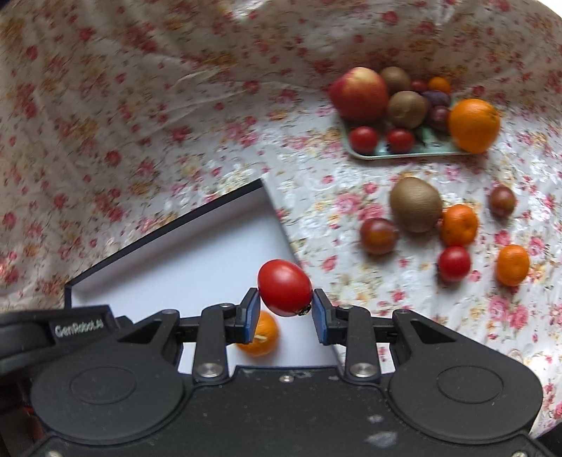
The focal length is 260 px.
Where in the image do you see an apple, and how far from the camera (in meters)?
[358,93], 0.261 meters

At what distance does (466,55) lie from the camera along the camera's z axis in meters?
0.25

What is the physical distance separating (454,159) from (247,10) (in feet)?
1.09

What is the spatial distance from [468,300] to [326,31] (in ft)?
1.20

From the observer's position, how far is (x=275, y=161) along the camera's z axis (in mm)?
319

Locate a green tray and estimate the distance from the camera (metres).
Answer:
(414, 149), 0.280 metres

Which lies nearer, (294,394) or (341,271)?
(294,394)

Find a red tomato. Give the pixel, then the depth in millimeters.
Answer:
[284, 287], 124 millimeters

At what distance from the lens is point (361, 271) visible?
234 mm

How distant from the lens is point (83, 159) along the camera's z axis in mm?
282

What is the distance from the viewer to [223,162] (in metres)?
0.34

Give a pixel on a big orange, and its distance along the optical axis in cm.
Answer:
(474,125), 21.2 cm

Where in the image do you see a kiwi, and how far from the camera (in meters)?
(416, 205), 0.213 meters

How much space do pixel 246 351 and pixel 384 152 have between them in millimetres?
258

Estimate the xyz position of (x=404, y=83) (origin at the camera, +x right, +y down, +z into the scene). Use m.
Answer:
(0.151, -0.191, 0.279)

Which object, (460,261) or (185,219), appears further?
(185,219)

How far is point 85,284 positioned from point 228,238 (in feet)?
0.74

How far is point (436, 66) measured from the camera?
283mm

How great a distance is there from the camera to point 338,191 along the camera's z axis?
279 mm

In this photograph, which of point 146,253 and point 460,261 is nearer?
point 460,261

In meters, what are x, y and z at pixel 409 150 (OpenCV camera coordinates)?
(0.140, -0.093, 0.272)

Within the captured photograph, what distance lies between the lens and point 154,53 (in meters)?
0.26
